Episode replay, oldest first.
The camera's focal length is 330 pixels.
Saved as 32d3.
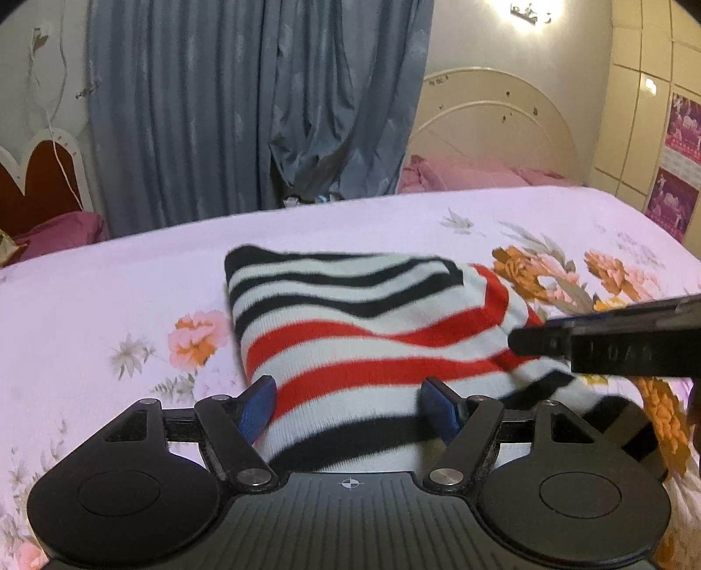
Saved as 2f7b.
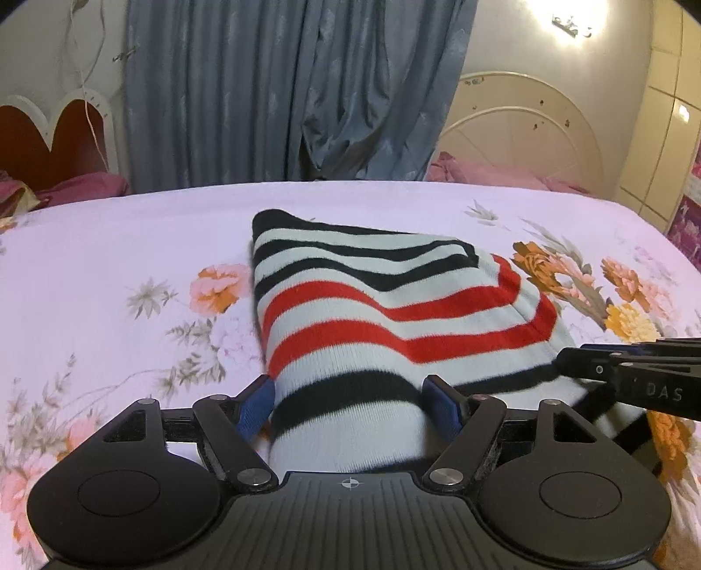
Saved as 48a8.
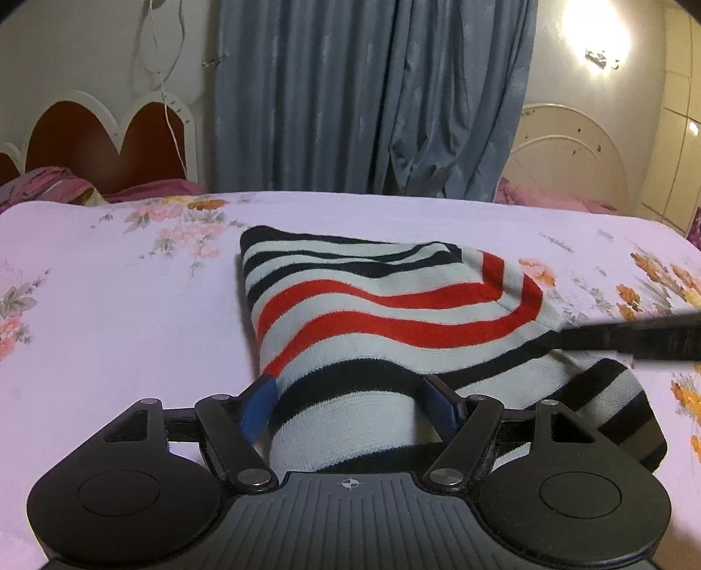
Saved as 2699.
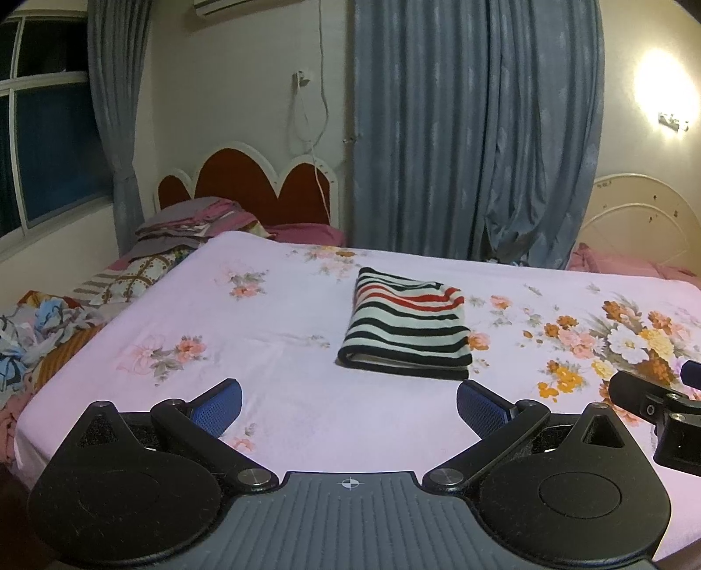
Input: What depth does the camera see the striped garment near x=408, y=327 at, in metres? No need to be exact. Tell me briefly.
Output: Around 0.57m.
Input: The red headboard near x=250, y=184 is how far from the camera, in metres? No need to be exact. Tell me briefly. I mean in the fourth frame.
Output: Maybe 1.96m.
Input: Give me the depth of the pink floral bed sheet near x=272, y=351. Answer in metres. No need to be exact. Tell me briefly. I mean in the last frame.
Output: About 0.56m.
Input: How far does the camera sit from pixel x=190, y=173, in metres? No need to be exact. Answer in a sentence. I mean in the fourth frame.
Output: It's 2.02m away.
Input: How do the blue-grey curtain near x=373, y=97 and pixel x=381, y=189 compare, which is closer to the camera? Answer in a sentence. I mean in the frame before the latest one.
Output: The blue-grey curtain near x=373, y=97 sits closer.
